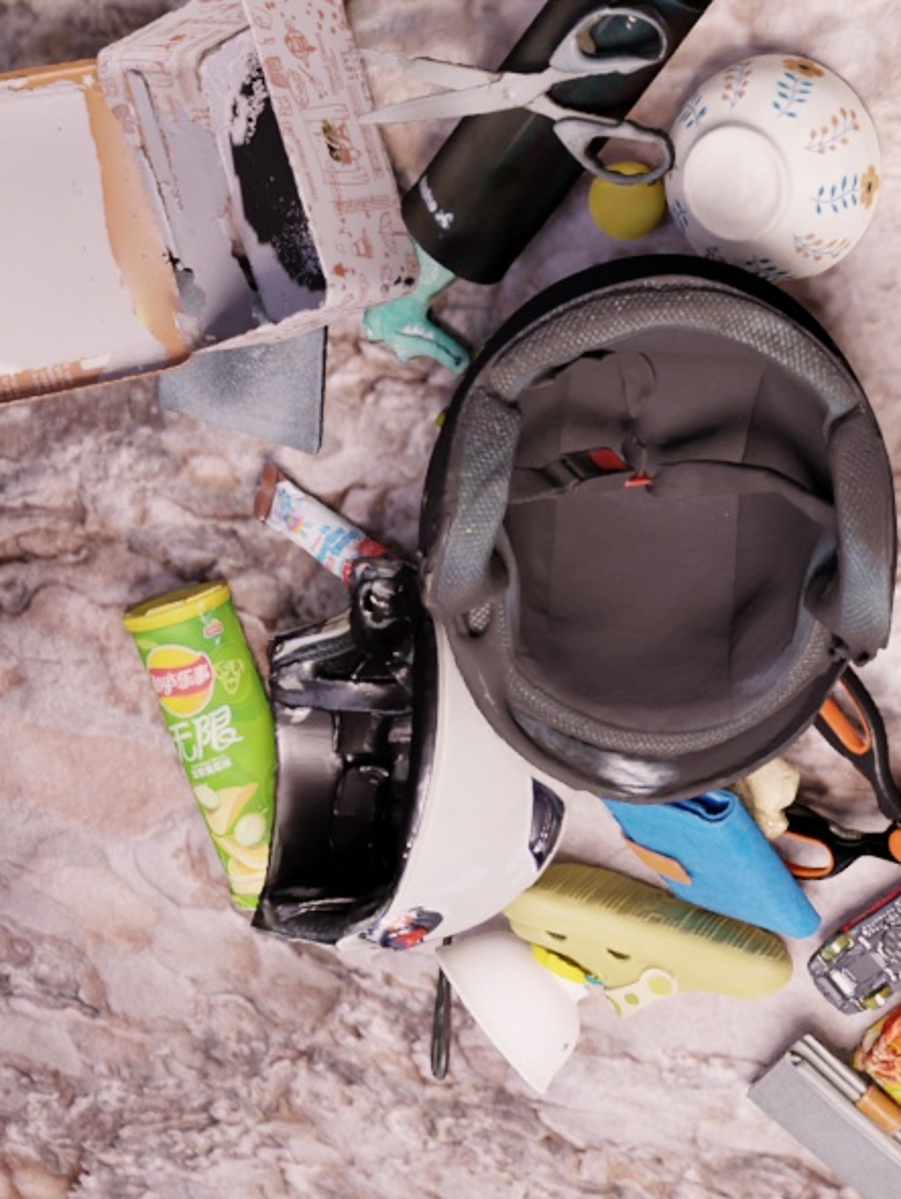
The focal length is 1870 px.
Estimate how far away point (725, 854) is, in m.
1.06
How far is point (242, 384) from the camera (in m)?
1.14
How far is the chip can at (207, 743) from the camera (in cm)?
124.1
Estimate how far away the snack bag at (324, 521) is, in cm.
116.7
